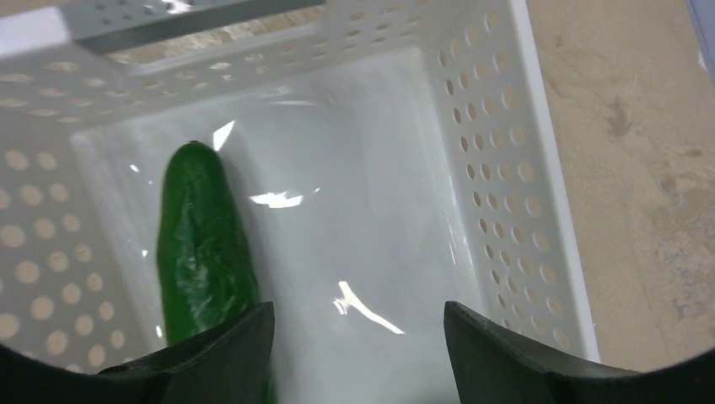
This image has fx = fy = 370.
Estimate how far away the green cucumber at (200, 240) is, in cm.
16.0
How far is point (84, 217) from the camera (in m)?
0.175
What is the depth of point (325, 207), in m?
0.200
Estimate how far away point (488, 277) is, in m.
0.203
